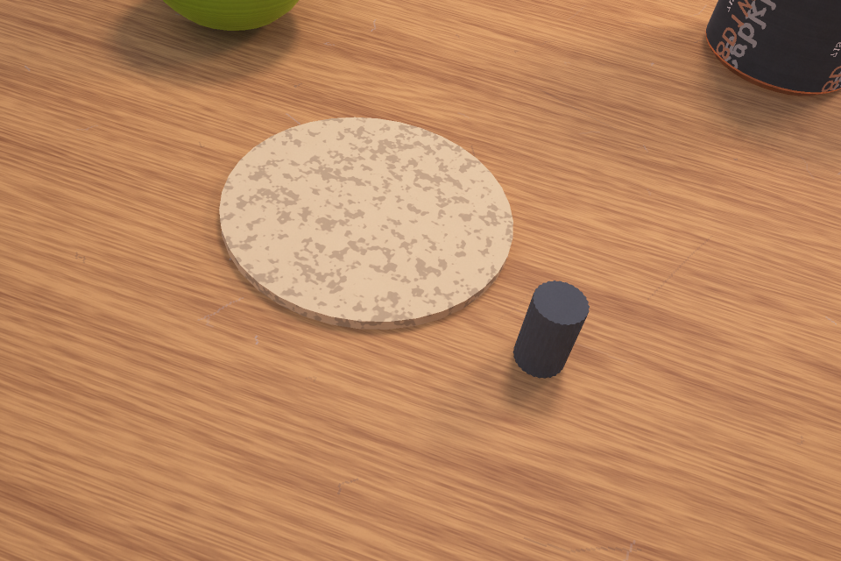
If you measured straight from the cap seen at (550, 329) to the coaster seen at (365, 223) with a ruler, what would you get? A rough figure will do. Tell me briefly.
approx 82 millimetres
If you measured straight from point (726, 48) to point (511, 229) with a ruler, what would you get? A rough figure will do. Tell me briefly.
approx 176 millimetres
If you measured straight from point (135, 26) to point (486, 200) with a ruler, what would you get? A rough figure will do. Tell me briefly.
approx 181 millimetres
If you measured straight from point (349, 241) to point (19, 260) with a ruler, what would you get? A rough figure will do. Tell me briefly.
approx 105 millimetres
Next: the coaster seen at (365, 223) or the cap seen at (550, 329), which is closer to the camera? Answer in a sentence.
The cap is closest.
